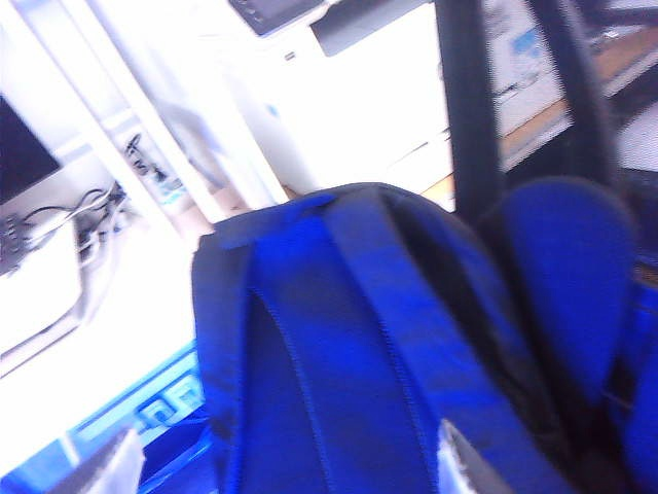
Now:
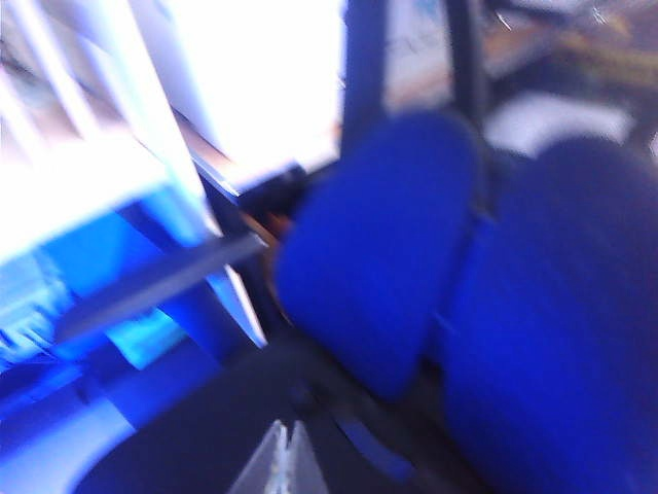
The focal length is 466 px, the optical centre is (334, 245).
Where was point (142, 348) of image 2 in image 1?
hidden
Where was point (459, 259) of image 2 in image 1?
[621, 337]
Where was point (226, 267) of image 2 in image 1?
hidden
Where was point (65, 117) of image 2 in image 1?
[202, 215]
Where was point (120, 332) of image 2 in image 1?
hidden
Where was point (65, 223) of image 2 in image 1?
hidden
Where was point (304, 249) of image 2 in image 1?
hidden
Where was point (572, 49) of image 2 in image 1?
out of view
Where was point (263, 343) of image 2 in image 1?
hidden
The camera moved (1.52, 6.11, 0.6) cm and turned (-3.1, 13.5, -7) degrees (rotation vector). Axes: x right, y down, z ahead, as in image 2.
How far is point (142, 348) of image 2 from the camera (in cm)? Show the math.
Match in image 1: hidden, so can't triangulate
Depth by eye: about 73.6 cm
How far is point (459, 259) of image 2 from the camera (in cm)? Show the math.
Match in image 1: (621, 337)
Lens distortion: small
Corrected for the turn = (621, 337) rotated by (3.1, -13.5, 7) degrees = (475, 327)
Disparity in y = 327 - 259 = 68 px
Pixels from centre = 327 - 245 = 82 px
Depth = (focal length * move down - pixels from centre * move ahead) / disparity = (466 * 6.11 - 82 * 0.6) / 68 = (2847.26 - 49.2) / 68 = 2798.06 / 68 = 41.1 cm
